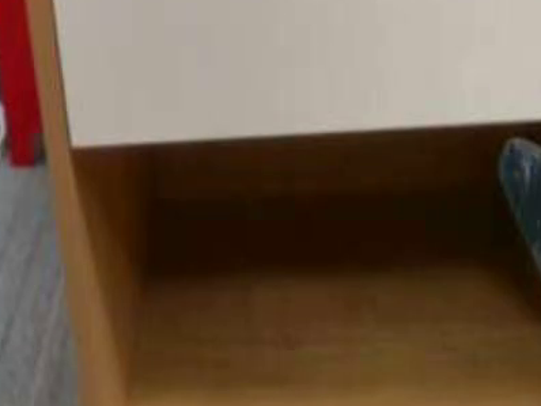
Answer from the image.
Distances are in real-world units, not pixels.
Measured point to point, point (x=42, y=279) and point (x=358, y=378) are 0.365 m apart.
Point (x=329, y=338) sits 0.546 m from the camera.
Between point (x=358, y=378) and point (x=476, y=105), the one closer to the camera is point (x=476, y=105).
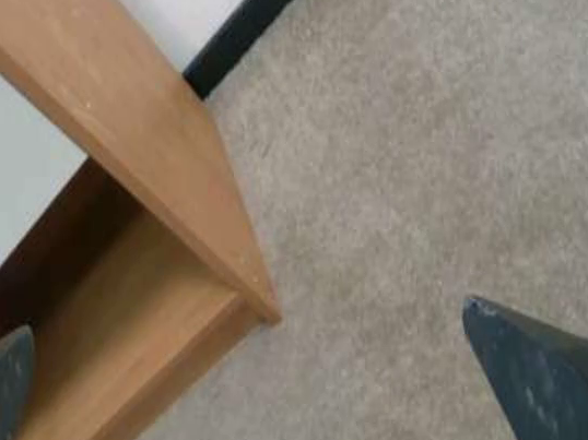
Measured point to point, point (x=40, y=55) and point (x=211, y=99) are 0.460 m apart.
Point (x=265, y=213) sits 0.712 m from the camera.
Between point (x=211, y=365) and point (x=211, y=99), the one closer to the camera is point (x=211, y=365).
